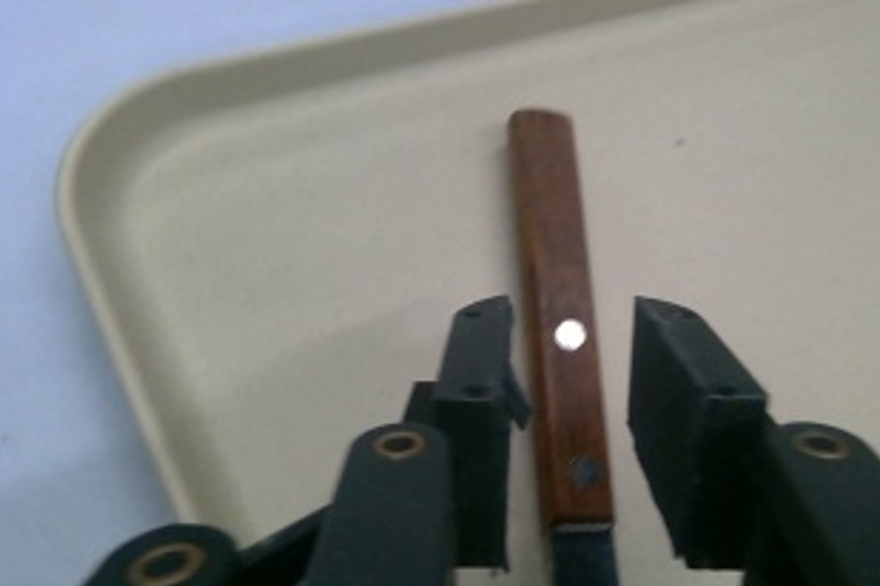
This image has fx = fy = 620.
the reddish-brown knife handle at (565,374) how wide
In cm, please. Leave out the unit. 1.3
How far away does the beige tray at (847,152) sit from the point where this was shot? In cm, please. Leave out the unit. 19.1
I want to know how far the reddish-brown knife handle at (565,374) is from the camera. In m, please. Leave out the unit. 0.114
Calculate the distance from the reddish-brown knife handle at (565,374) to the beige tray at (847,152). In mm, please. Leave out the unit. 138
